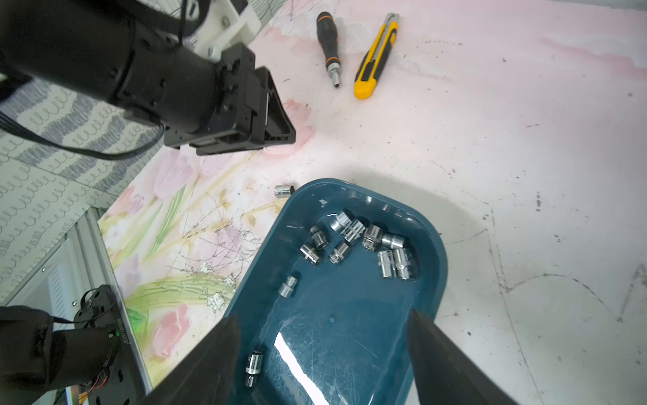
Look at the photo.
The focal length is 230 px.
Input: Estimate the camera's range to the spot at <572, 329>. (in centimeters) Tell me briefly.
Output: Approximately 18.8 cm.
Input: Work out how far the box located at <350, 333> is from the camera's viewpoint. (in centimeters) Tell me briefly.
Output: I'd say 24.1 cm.
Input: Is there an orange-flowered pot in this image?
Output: no
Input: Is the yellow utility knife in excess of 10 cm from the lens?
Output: yes
